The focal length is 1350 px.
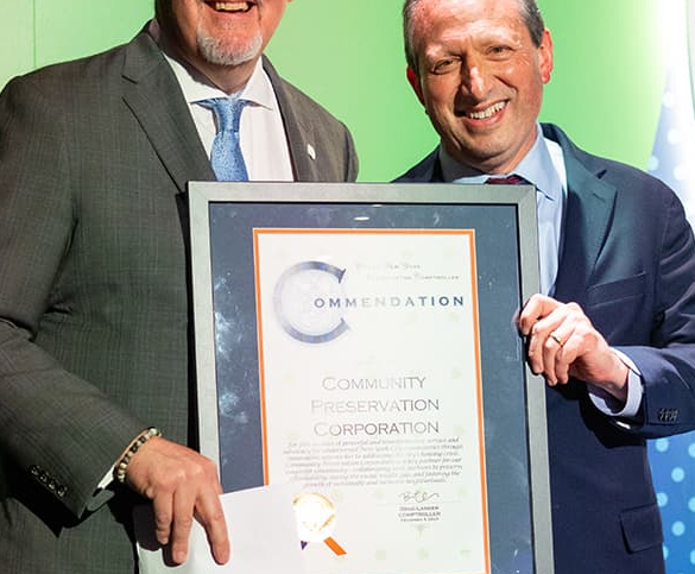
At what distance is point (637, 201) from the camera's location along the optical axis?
2.22 meters

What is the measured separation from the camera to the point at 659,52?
10.2ft

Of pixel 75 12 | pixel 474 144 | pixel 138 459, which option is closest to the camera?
pixel 138 459

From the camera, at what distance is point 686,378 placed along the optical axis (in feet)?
6.91

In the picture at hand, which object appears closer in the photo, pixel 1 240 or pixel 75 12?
pixel 1 240

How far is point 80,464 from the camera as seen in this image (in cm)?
179

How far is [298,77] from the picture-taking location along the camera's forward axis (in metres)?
2.86

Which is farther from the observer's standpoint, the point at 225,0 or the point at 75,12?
the point at 75,12

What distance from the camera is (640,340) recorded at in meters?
2.19

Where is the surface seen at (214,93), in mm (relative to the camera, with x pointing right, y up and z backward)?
(-212, 308, -2148)

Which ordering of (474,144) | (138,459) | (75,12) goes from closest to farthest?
(138,459) → (474,144) → (75,12)

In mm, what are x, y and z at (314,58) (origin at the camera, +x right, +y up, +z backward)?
(-71, 484, -2871)

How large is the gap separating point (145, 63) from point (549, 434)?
85 cm

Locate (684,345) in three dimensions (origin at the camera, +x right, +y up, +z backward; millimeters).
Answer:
(548, -95, -2212)

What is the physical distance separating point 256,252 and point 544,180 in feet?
1.83

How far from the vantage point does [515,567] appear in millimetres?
1950

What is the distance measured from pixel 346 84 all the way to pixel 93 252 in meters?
1.07

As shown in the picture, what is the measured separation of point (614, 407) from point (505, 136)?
465mm

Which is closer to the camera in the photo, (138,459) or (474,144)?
(138,459)

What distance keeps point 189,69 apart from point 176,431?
0.59 m

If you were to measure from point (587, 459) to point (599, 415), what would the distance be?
0.24ft

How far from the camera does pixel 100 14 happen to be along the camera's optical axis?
273 centimetres

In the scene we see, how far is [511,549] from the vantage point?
1955 millimetres
